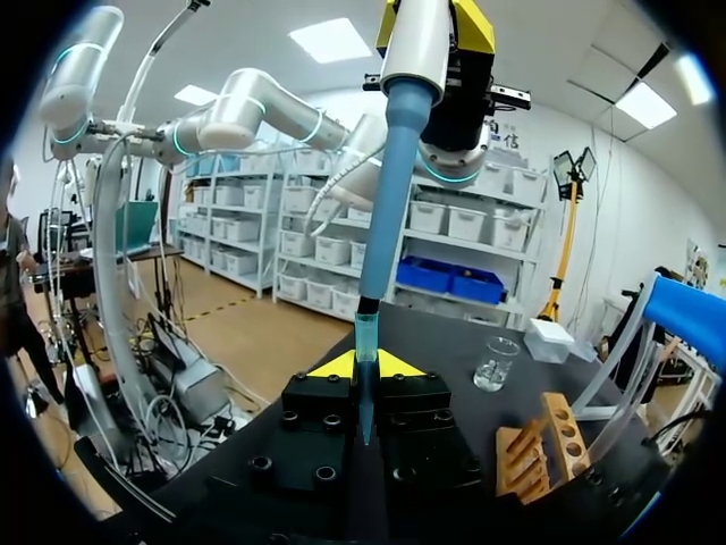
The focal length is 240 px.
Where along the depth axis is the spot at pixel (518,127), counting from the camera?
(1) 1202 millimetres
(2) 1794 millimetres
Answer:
2
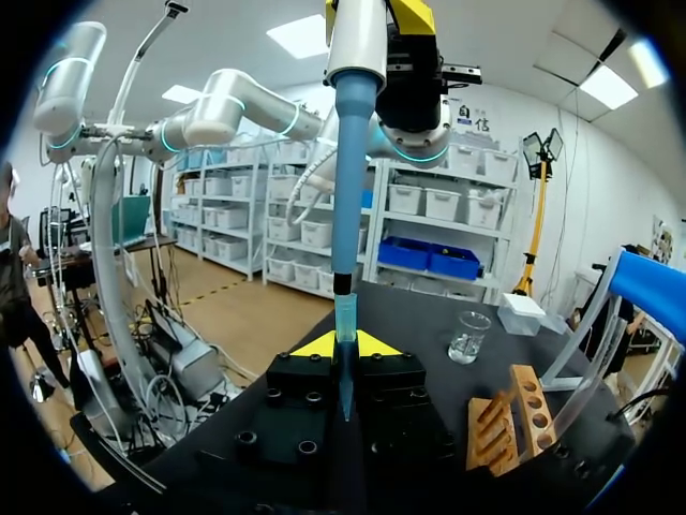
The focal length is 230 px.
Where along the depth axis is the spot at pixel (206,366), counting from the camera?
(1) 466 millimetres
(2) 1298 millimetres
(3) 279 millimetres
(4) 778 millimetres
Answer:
4
